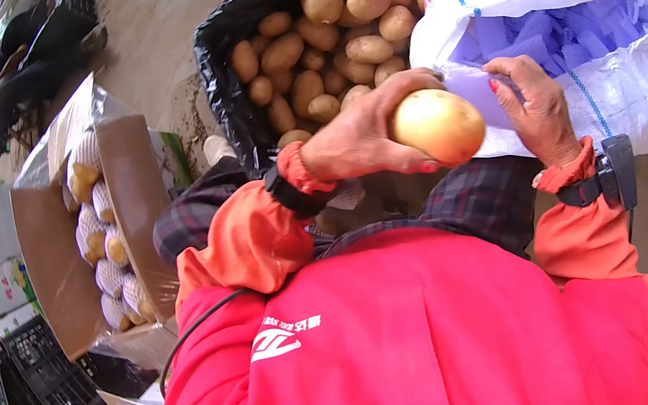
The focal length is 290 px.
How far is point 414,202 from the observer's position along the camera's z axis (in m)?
0.692

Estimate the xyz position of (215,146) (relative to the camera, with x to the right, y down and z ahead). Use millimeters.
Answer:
(-308, -153, 777)

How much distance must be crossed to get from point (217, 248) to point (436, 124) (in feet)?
0.729

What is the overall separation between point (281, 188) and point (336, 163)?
5.3cm

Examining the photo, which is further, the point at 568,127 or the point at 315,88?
the point at 315,88

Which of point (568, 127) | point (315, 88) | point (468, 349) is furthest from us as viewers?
point (315, 88)

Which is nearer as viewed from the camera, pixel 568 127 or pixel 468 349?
pixel 468 349

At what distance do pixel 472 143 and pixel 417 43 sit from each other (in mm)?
157

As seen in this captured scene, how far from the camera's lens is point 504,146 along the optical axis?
34.0cm

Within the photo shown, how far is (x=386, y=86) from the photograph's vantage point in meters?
0.225

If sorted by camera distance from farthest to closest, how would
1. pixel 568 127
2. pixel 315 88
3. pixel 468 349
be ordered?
1. pixel 315 88
2. pixel 568 127
3. pixel 468 349

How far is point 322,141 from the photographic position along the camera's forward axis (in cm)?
24.2

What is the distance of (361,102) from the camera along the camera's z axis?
0.751 ft

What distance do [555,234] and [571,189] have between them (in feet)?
0.181

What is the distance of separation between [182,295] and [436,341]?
237 mm

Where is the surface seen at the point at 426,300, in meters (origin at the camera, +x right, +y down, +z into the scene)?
(0.073, 0.073, 0.198)

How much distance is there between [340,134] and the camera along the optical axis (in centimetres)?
23.4

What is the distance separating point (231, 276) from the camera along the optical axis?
255mm

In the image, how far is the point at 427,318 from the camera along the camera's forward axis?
7.28 inches

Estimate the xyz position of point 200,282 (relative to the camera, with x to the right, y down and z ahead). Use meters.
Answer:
(-0.123, 0.077, 0.262)

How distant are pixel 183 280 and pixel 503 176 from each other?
1.408 ft

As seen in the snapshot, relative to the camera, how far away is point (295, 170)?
0.244 m
